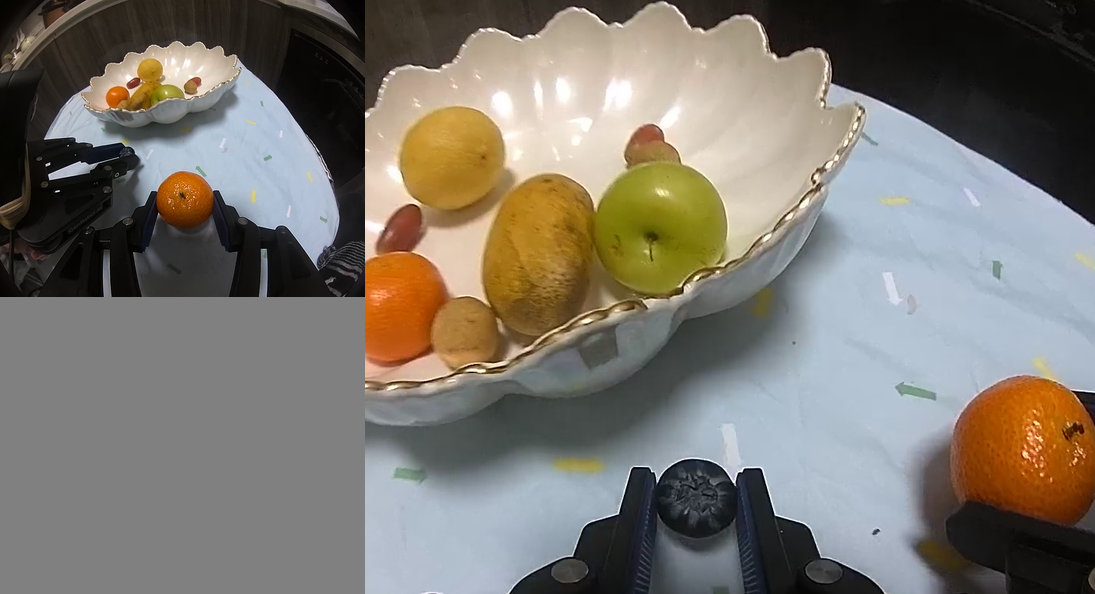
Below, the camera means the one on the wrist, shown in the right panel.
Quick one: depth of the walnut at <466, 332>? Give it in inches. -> Roughly 6 inches.
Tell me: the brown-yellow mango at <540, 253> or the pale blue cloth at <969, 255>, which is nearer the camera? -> Should be the brown-yellow mango.
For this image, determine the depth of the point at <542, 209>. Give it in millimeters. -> The camera is 150 millimeters from the point at <542, 209>.
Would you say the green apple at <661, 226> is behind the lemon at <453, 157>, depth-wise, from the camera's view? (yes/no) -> no
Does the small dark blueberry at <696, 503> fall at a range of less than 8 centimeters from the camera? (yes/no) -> no
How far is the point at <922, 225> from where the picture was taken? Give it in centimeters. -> It's 22 centimeters away.
